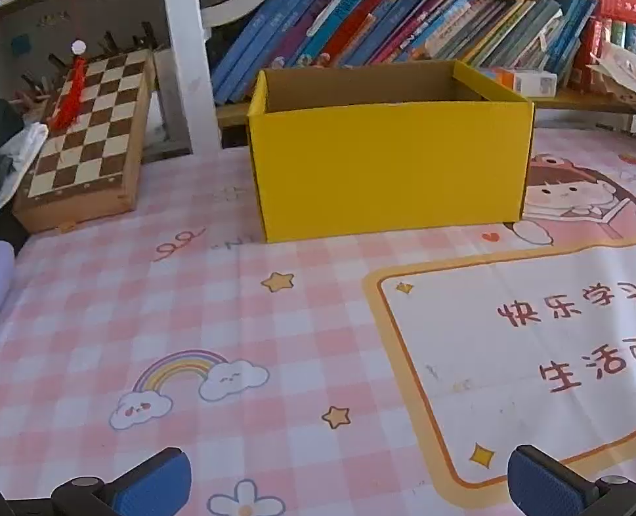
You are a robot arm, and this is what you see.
How far are point column 191, row 227 and point column 19, row 170 from each other (centimeters)?
25.6 cm
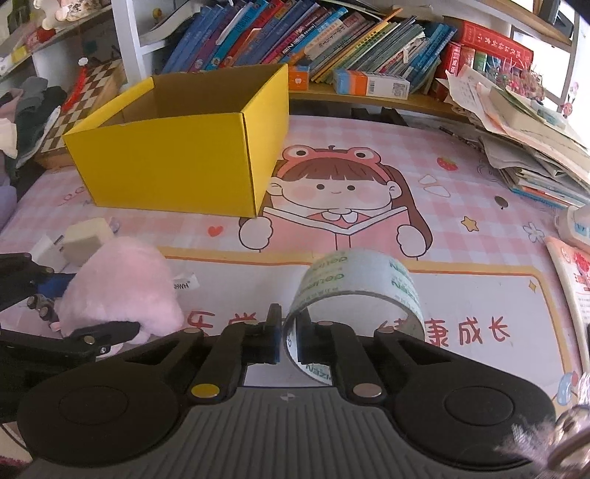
How far are point column 406, row 144 and point column 462, row 371 from each other (centimeters)?
42.7 cm
